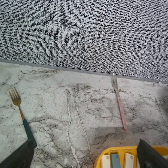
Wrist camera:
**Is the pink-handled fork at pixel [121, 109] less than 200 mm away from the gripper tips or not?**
no

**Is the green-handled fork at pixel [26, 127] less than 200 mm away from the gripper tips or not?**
no

